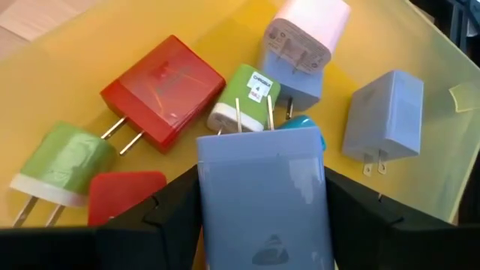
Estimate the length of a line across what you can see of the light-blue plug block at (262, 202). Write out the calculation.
Physical size ≈ 4.2 cm
Opposite edges: (202, 208), (326, 197)
Apparent size = √((326 − 202)² + (208 − 197)²) = 124 px
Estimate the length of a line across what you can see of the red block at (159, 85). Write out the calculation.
Physical size ≈ 4.4 cm
Opposite edges: (135, 64), (193, 117)
Apparent size = √((193 − 135)² + (117 − 64)²) = 79 px
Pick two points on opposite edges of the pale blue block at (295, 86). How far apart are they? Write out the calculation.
Physical size ≈ 3.9 cm
Opposite edges: (265, 74), (320, 96)
Apparent size = √((320 − 265)² + (96 − 74)²) = 59 px
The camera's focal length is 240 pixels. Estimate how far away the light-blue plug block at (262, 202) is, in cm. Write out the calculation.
Distance = focal length × physical size / apparent size = 240 × 4.2 / 124 = 8.1 cm
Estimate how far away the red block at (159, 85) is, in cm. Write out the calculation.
Distance = focal length × physical size / apparent size = 240 × 4.4 / 79 = 13.4 cm
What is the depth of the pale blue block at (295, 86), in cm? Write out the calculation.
Distance = focal length × physical size / apparent size = 240 × 3.9 / 59 = 15.9 cm
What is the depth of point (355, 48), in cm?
22.7
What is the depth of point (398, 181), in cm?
20.0
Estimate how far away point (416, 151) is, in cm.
15.5
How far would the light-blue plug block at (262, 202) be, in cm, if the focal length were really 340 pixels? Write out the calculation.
Distance = focal length × physical size / apparent size = 340 × 4.2 / 124 = 11.5 cm
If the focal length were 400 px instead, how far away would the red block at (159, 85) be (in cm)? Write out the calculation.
Distance = focal length × physical size / apparent size = 400 × 4.4 / 79 = 22.3 cm
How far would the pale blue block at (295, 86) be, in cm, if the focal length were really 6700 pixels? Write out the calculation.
Distance = focal length × physical size / apparent size = 6700 × 3.9 / 59 = 442.9 cm
